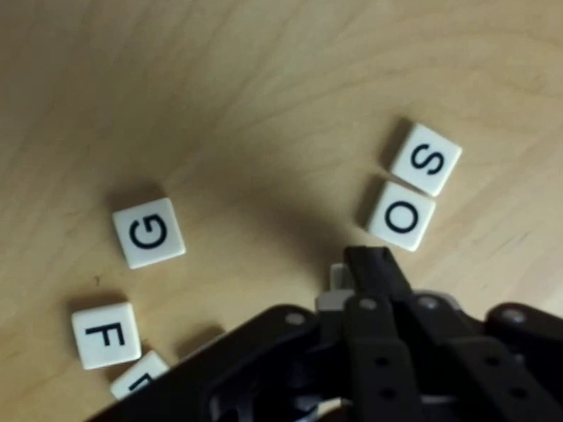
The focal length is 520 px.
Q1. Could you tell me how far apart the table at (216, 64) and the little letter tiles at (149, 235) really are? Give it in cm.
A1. About 5.8 centimetres.

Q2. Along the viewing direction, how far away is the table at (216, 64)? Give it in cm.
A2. About 16.6 centimetres.

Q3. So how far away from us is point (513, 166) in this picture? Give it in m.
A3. About 0.180 metres.

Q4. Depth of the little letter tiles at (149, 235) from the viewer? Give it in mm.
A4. About 163 millimetres.

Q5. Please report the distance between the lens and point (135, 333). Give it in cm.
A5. About 16.6 centimetres.

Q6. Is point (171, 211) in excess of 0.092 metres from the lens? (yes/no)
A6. Yes.

